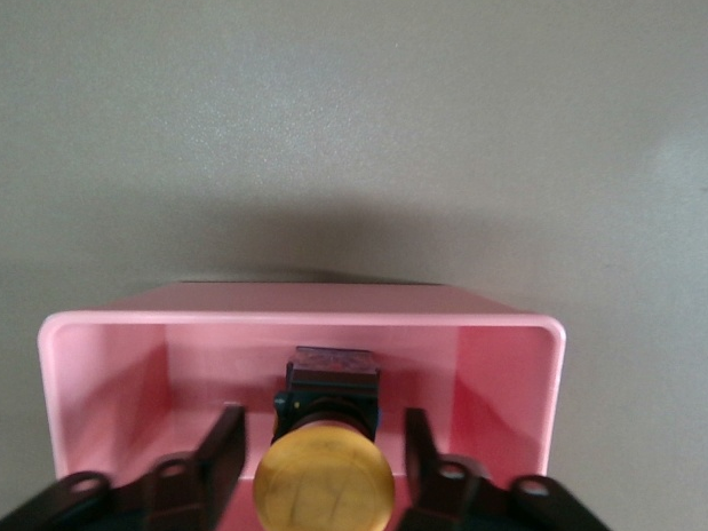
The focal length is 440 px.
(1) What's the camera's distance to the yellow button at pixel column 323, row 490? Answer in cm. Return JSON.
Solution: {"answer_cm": 11.6}
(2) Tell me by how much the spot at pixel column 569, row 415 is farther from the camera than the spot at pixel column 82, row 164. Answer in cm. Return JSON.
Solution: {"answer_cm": 3.8}
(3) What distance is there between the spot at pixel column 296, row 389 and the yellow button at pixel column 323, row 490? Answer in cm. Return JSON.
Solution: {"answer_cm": 4.4}
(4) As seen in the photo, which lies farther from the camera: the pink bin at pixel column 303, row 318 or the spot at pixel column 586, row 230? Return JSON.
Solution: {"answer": "spot at pixel column 586, row 230"}
